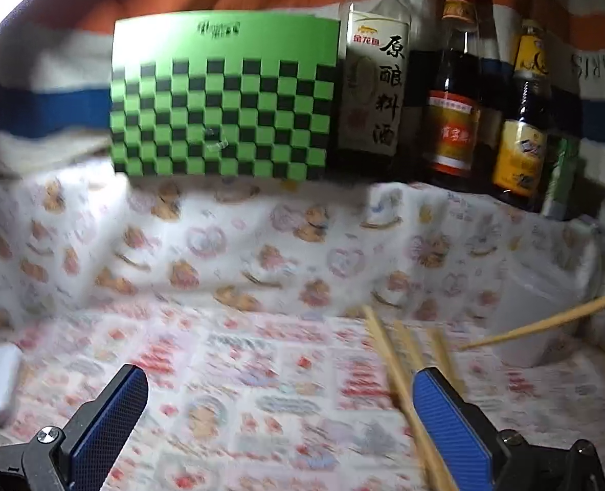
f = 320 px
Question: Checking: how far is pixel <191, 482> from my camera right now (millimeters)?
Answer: Pixel <191, 482> sits about 140 millimeters away.

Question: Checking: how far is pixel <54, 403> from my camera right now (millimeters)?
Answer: Pixel <54, 403> sits about 161 millimeters away.

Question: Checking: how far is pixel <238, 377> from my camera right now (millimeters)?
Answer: Pixel <238, 377> sits about 232 millimeters away.

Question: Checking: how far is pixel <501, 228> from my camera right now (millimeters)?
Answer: Pixel <501, 228> sits about 301 millimeters away.

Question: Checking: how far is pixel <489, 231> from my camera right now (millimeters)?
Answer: Pixel <489, 231> sits about 303 millimeters away.

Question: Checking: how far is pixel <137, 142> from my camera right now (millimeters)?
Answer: Pixel <137, 142> sits about 219 millimeters away.

